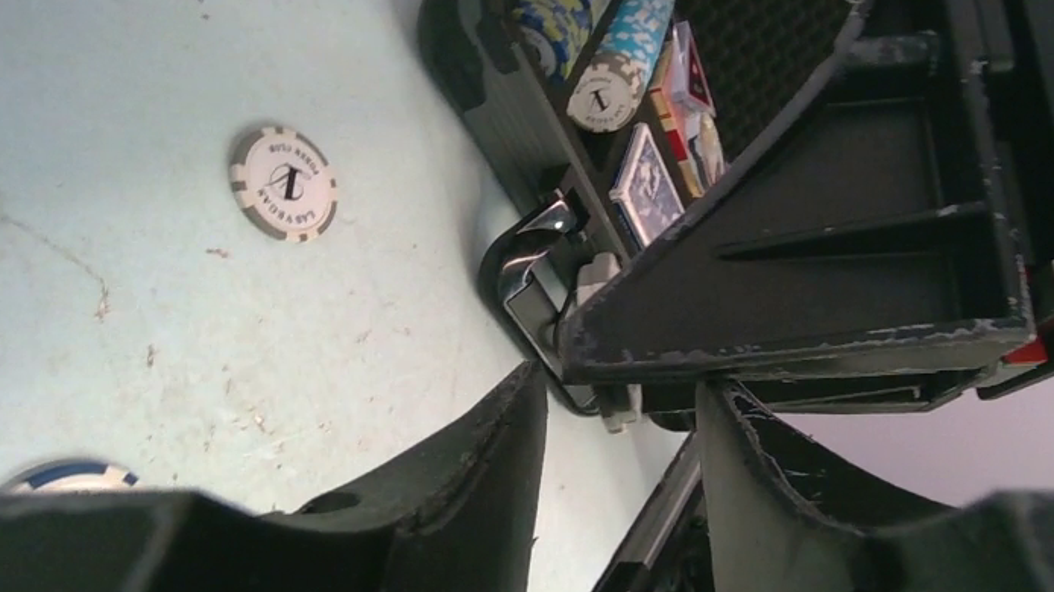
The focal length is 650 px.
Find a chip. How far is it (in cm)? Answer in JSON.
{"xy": [280, 173], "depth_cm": 22.3}
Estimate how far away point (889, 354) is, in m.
0.12
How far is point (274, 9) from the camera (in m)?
0.23
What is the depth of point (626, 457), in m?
0.45
